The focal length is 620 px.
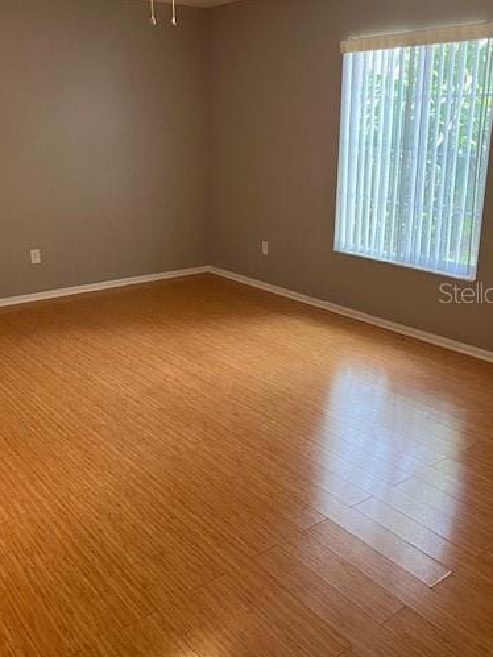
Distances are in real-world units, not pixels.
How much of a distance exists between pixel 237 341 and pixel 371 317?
1.09 m

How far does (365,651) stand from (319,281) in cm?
350

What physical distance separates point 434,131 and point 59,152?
9.70ft

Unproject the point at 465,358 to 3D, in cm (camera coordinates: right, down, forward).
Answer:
(142, 19, 405)

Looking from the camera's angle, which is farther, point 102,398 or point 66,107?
point 66,107

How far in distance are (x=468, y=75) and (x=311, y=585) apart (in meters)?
3.08

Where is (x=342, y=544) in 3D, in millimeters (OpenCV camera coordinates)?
(344, 774, 2284)

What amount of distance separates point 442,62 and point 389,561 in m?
3.03

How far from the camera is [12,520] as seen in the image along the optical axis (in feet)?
7.84

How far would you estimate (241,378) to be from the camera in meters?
3.71

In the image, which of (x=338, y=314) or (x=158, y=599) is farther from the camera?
(x=338, y=314)

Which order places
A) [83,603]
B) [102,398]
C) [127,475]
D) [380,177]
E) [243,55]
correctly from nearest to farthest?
[83,603] → [127,475] → [102,398] → [380,177] → [243,55]

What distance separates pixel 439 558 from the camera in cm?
221

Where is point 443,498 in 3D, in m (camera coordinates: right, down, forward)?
(0.80, 0.69, 2.56)

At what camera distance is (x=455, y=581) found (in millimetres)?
2111

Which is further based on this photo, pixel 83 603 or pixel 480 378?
pixel 480 378

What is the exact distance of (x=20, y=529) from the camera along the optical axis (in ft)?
7.67

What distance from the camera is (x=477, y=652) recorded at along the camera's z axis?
1.84m

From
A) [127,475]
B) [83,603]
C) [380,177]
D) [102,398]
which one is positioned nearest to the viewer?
[83,603]

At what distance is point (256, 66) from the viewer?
5.17m

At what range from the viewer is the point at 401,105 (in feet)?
13.5

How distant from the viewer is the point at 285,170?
5138 millimetres

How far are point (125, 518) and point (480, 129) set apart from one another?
2.97 m
